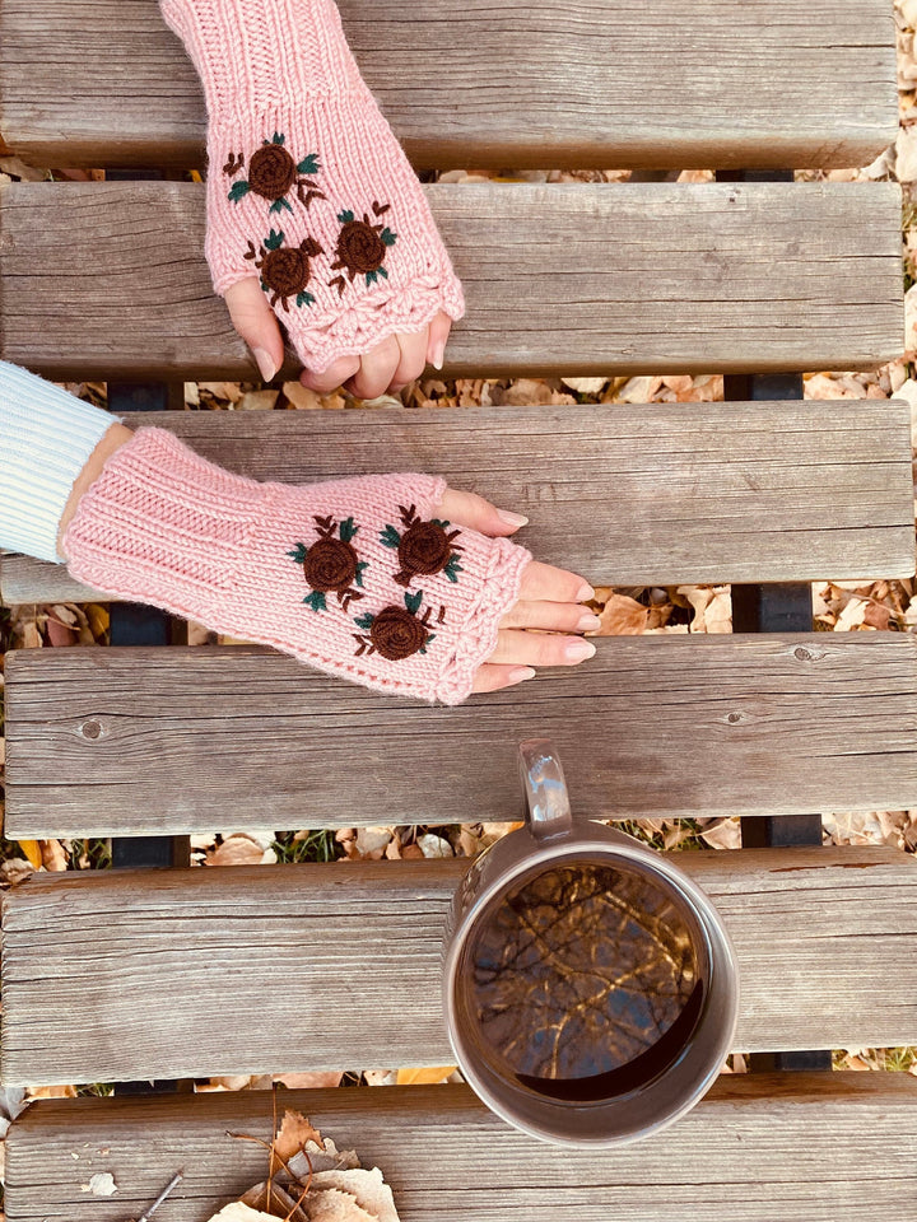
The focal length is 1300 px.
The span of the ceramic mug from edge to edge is 10cm.
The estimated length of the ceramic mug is 14cm.
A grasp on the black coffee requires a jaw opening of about 8cm.
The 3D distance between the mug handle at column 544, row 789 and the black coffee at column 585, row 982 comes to 8cm.
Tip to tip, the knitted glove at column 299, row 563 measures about 16cm.
